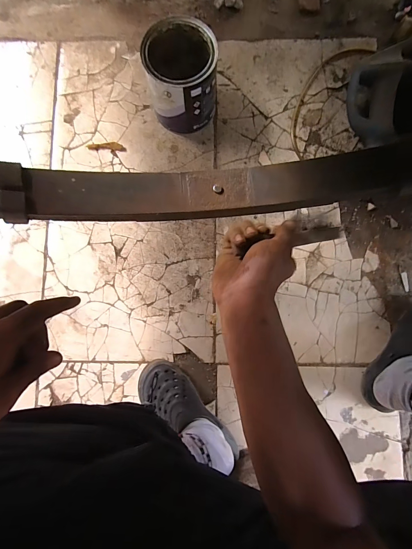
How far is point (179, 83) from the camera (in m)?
0.530
